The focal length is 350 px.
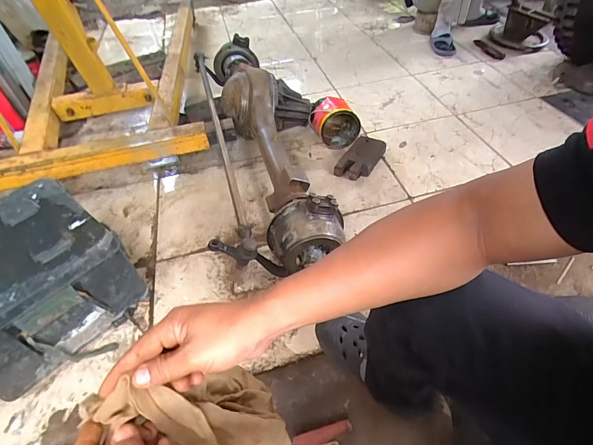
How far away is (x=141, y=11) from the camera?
230.5 centimetres

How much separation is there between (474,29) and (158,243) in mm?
1508

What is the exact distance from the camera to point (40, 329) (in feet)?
2.486

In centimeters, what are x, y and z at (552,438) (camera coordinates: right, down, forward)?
(25.7, 21.6, 32.8)

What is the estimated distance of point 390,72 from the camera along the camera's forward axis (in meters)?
1.478

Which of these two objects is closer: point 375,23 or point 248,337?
point 248,337

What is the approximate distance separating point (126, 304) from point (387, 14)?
1730 mm

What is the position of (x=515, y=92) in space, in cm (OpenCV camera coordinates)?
(81.7, -48.4, 123.2)

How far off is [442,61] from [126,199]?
133.5cm

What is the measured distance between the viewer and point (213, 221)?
1125 millimetres

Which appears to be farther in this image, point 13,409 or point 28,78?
point 28,78

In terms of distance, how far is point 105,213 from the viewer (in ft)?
3.782

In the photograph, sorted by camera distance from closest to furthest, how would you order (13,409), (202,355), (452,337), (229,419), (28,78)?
(202,355) → (452,337) → (229,419) → (13,409) → (28,78)

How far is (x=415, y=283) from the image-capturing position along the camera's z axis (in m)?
0.307

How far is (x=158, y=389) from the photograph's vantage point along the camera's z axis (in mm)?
316

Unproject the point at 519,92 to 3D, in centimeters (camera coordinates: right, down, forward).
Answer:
(82.8, -47.9, 122.3)

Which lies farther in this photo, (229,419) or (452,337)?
(229,419)

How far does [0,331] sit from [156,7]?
92.64 inches

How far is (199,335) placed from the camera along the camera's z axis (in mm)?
305

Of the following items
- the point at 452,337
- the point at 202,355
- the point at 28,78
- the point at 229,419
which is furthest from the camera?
the point at 28,78

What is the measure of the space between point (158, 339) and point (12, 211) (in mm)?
775

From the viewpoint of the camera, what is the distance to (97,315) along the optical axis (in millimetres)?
868

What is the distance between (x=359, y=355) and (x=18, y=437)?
2.292 feet
